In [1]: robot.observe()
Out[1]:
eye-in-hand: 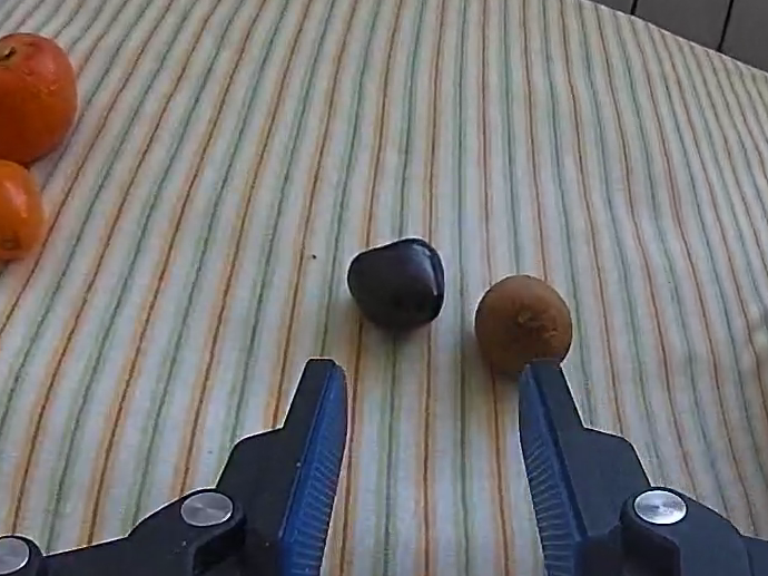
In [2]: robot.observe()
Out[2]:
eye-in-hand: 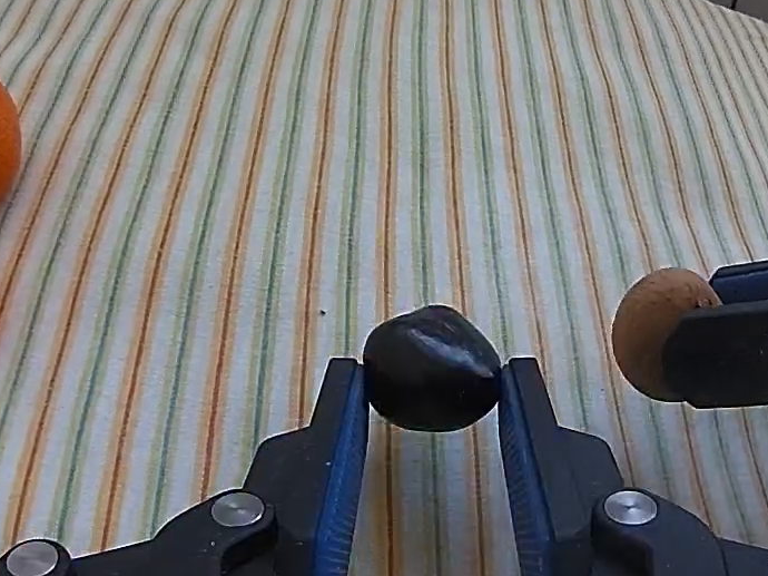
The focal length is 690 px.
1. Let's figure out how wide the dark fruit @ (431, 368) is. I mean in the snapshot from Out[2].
I'd estimate 2.5 centimeters.
